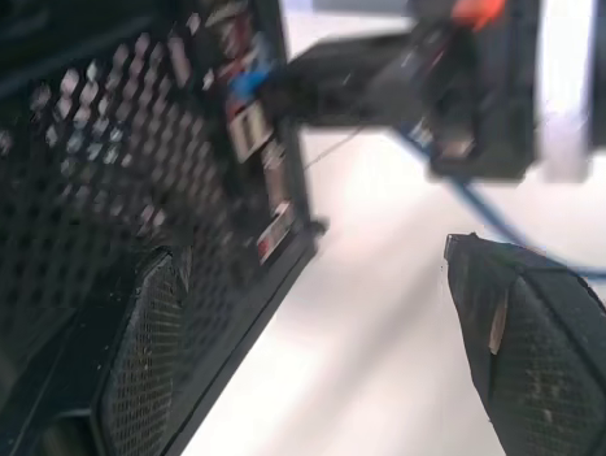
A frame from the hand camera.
Input: In the actual world, the point at (217, 290) is how far from the point at (598, 351)?
Output: about 6.9 inches
Input: Depth check: is the point at (88, 326) in front of the point at (226, 325) from the camera's point of view? Answer yes or no.
Output: yes
Input: Please tell me the depth of the point at (217, 290) as seen from the camera.
Output: about 8.7 inches
Input: farther from camera: the point at (160, 76) or the point at (77, 202)?
Output: the point at (160, 76)
Input: Compare the depth of the point at (598, 351) and the point at (570, 99). Which is farther?
Output: the point at (570, 99)
Input: Measure the straight-line distance from the point at (570, 99) to the point at (226, 325).
Output: about 6.4 inches
